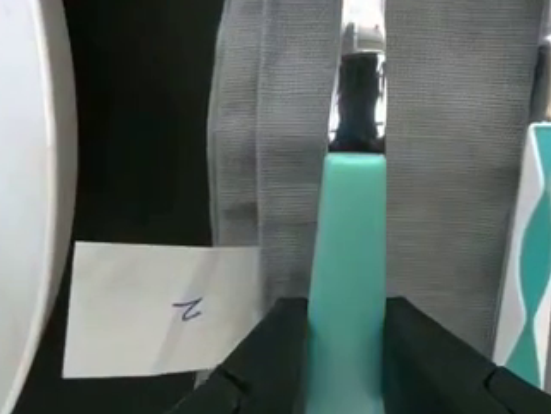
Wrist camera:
the white paper label at (163, 310) physical width ... 1.0 in
the white paper label at (163, 310) max extent ... 1.5 in
